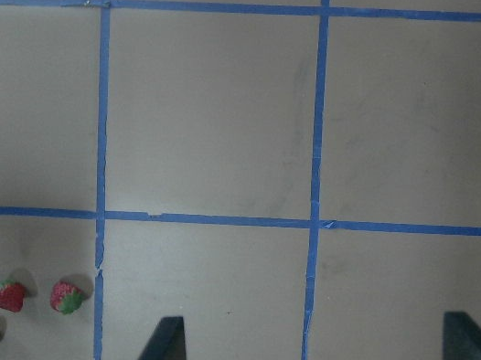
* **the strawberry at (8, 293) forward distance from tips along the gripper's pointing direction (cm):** 29.2
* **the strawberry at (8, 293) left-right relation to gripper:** left
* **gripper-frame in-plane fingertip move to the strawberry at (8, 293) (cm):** 31.3 left, 10.9 down
